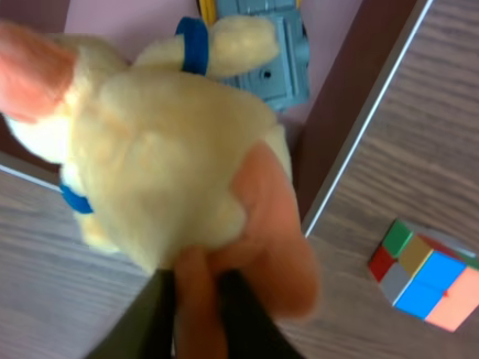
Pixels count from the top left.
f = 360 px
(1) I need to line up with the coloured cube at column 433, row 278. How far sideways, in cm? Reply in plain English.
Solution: Relative to the jaws, the side-to-side position of the coloured cube at column 433, row 278 is 15.9 cm right.
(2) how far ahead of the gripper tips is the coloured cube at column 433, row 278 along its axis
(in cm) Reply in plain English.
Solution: Looking down the gripper's axis, the fingertips are behind the coloured cube at column 433, row 278 by 11.0 cm.
